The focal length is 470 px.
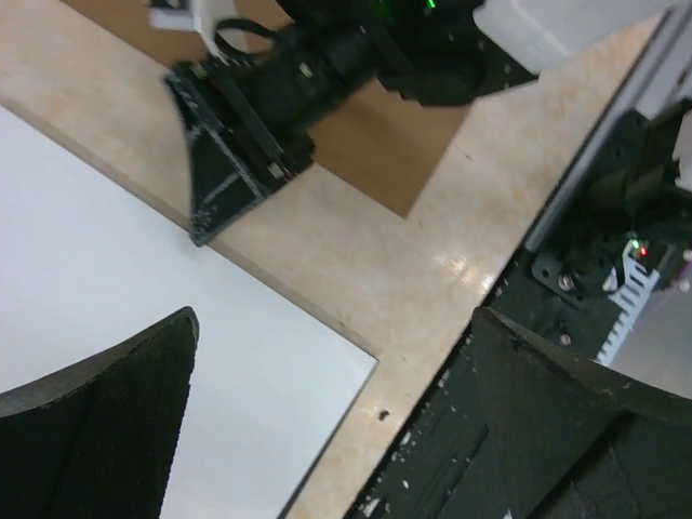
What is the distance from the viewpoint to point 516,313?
1.427 feet

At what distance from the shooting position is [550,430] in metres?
0.095

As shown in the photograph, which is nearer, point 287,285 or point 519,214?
point 287,285

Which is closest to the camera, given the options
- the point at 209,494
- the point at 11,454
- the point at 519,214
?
the point at 11,454

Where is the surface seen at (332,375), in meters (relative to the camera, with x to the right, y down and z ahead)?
(-0.012, 0.101, 0.405)

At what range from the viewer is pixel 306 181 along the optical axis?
42.0 cm

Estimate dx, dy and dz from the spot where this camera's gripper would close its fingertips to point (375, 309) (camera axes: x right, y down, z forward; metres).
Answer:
(0.030, 0.026, 0.272)

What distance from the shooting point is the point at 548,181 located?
0.452 meters

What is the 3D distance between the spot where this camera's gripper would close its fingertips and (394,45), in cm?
17.4

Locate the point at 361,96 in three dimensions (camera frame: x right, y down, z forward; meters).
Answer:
(0.014, -0.150, 0.431)

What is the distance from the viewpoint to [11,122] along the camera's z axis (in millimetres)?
386

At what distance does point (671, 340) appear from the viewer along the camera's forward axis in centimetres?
45.4

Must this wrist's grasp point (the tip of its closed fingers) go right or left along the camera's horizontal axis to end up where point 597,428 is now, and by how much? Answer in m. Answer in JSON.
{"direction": "right", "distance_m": 0.046}

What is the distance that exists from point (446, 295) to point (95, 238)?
31.1 centimetres

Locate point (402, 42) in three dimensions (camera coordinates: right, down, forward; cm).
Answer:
(3.1, -11.9, 25.7)

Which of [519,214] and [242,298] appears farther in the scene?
[519,214]

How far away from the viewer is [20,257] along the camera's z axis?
15.00 inches

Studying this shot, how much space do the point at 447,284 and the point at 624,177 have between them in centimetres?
17.0

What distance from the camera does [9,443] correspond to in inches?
2.39

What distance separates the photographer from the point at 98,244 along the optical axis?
0.390 m

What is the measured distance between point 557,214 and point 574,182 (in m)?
0.038

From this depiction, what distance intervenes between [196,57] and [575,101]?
1.196 ft

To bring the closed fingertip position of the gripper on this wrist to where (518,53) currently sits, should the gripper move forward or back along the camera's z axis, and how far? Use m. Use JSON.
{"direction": "forward", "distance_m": 0.079}

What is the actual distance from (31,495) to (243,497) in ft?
1.199

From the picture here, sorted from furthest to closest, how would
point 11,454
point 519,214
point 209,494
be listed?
1. point 519,214
2. point 209,494
3. point 11,454

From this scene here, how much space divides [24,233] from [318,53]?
290 millimetres

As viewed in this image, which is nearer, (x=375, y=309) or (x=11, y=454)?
(x=11, y=454)
